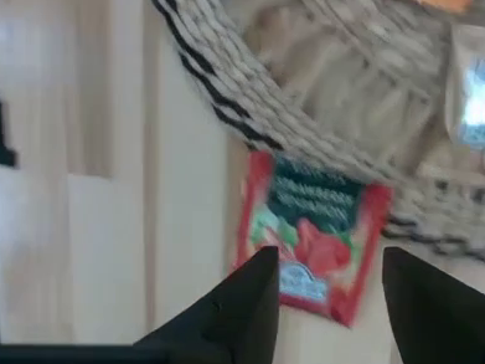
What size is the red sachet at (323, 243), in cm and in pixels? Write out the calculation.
Real size ≈ 6.5 cm
Endpoints: (240, 220), (373, 258)
Size in the image = sqrt((373 - 240)^2 + (258 - 220)^2) = 138 px
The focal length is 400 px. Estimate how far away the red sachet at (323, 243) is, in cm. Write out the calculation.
Depth = focal length * real size / size in the image = 400 * 6.5 / 138 = 18.8 cm
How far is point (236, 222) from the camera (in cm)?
19.9
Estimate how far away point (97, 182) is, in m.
0.208
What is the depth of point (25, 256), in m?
0.227
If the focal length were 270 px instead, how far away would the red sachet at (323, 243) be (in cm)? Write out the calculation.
Depth = focal length * real size / size in the image = 270 * 6.5 / 138 = 12.7 cm
